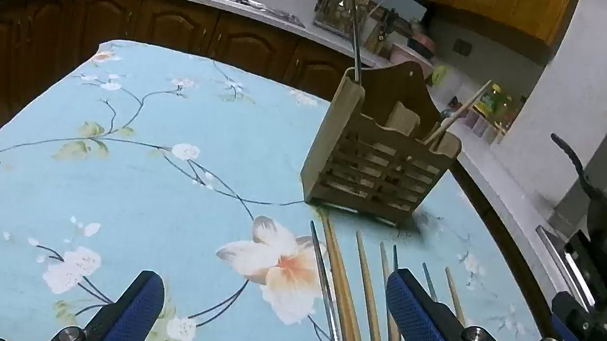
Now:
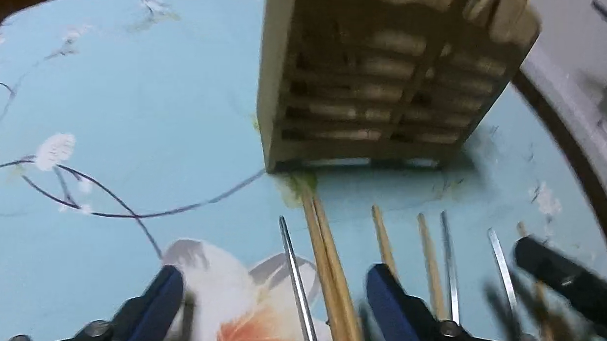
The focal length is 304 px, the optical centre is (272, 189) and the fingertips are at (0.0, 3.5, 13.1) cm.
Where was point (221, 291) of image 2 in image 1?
[281, 242]
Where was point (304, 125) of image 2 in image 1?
[330, 179]
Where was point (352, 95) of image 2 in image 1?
[357, 169]
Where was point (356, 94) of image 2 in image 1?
[359, 169]
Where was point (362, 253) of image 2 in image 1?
[349, 249]
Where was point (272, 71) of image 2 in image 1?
[324, 149]
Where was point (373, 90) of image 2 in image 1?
[368, 169]
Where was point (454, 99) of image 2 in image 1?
[411, 185]
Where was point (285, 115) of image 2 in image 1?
[327, 171]
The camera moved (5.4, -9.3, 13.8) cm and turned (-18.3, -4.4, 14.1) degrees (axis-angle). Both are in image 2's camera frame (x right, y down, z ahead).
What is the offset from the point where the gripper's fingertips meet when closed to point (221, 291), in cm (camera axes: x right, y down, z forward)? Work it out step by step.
Match in image 1: (281, 242)
Lens distortion: small
Without the rotation = (281, 242) rotated by (18.3, 4.4, -14.1) degrees = (305, 138)
Disparity in y = 138 − 291 = -153 px
Pixels from centre = 138 − 189 = -51 px
Depth = (focal length × move down − pixels from centre × move ahead) / disparity = (304 × (-9.3) − (-51) × 13.8) / (-153) = (-2827.2 − (-703.8)) / (-153) = -2123.4 / (-153) = 13.9 cm
Right of the camera ≈ -2.4 cm
Down from the camera ≈ 4.9 cm
From the fingertips = (right, down, depth) − fingertips = (-2.4, 4.9, 13.9) − (0.0, 3.5, 13.1) = (-2.4, 1.4, 0.8) cm
Between the fingers? maybe
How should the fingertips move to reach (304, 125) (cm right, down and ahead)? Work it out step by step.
Match in image 1: (330, 179)
Lens distortion: small
Without the rotation = (330, 179) rotated by (18.3, 4.4, -14.1) degrees = (342, 58)
Disparity in y = 58 − 125 = -67 px
Pixels from centre = 58 − 189 = -131 px
Depth = (focal length × move down − pixels from centre × move ahead) / disparity = (304 × (-9.3) − (-131) × 13.8) / (-67) = (-2827.2 − (-1807.8)) / (-67) = -1019.4 / (-67) = 15.2 cm
Right of the camera = (x − centre x) × depth / focal length = (304 − 272) × 15.2 / 304 = 1.6 cm
Down from the camera = (y − centre y) × depth / focal length = (125 − 189) × 15.2 / 304 = -3.2 cm
From the fingertips = (right, down, depth) − fingertips = (1.6, -3.2, 15.2) − (0.0, 3.5, 13.1) = (1.6, -6.7, 2.1) cm
Between the fingers? no
